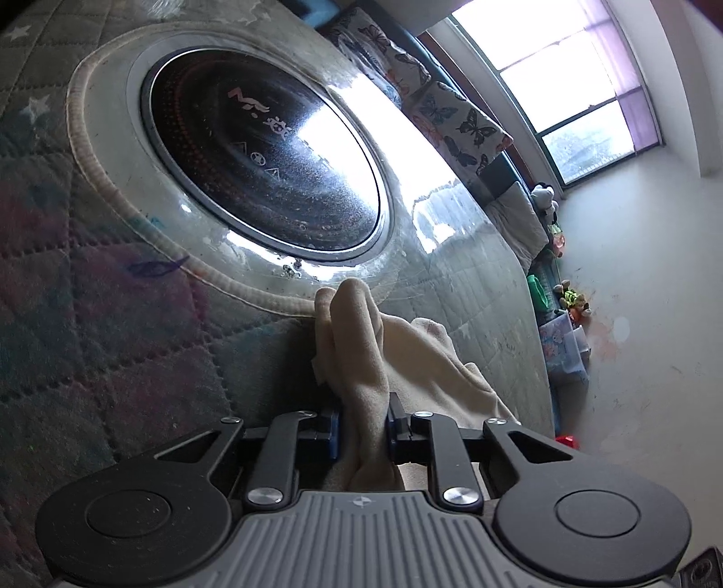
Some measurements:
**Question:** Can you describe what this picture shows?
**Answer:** A black gripper pinches a beige cloth on a covered table with a round black glossy panel set in it, with cushions, toys and a bright window in the background.

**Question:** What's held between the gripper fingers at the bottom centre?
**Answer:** A cream-coloured cloth

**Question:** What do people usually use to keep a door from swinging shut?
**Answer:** A doorstop

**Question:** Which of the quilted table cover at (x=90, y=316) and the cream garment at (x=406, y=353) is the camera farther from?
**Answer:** cream garment

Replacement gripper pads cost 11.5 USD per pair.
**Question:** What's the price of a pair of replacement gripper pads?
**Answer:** 11.5 USD

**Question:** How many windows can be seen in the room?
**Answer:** There is one window.

